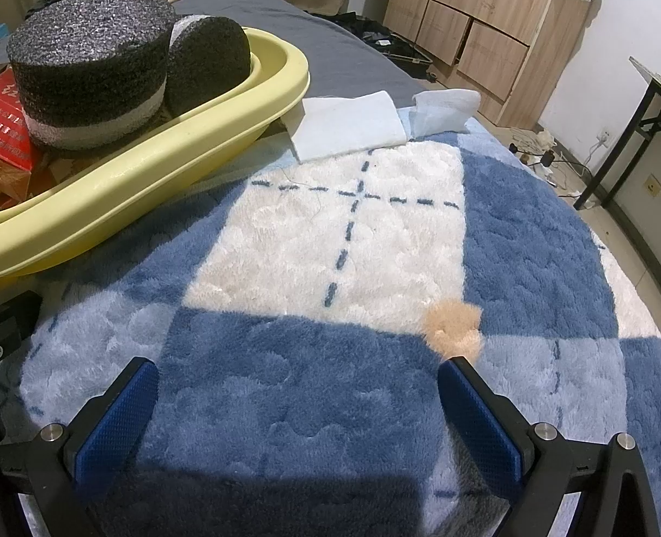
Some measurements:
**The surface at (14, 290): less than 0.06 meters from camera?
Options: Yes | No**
No

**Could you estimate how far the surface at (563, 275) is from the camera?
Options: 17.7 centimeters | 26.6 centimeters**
17.7 centimeters

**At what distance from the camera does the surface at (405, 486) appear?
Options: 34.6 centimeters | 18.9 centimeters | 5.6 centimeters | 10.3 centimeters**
10.3 centimeters

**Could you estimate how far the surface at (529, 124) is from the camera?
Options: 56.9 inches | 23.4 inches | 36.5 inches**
56.9 inches

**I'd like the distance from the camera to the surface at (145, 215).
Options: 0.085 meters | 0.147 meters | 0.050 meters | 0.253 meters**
0.147 meters

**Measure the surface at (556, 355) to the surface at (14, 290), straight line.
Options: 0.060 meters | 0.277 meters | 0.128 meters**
0.277 meters

